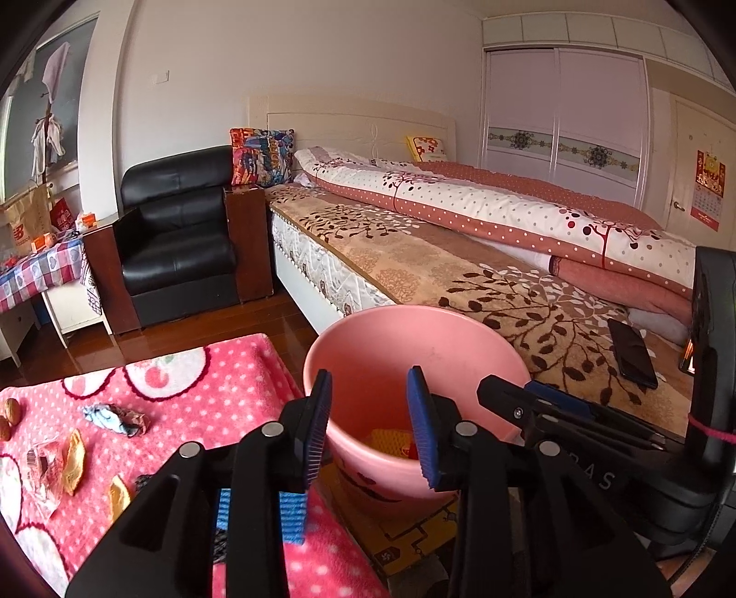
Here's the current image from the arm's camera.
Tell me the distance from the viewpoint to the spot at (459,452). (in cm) 7.2
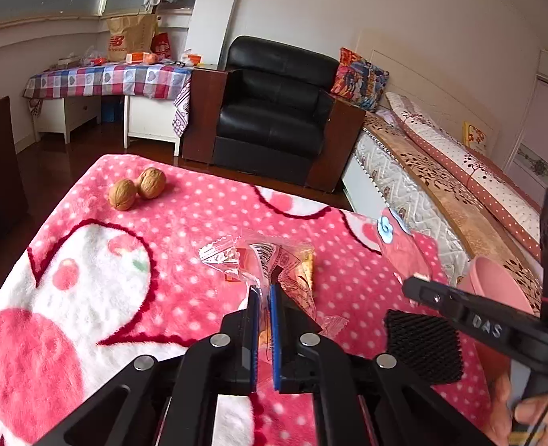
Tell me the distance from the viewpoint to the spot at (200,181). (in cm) 29.6
